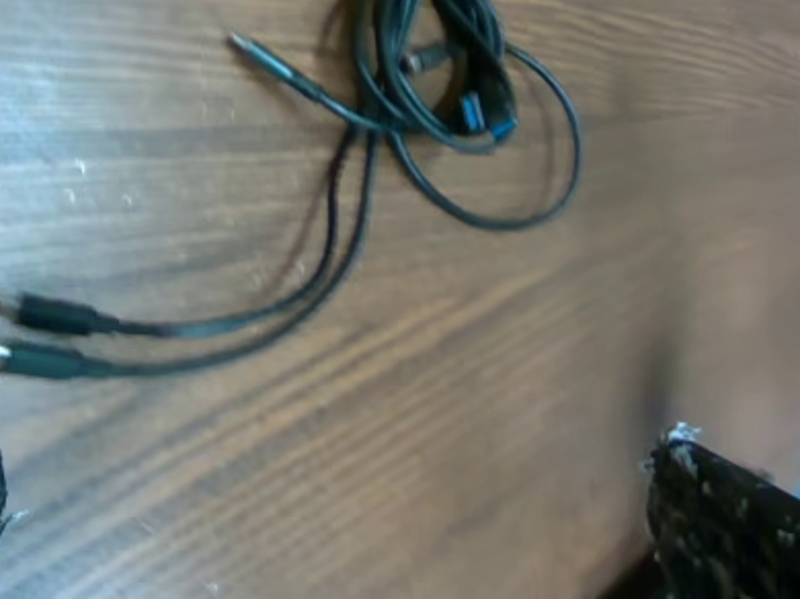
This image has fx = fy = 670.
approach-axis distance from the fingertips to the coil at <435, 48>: 10.7 inches
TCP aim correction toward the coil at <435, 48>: Right by 2.0 inches, up by 0.3 inches
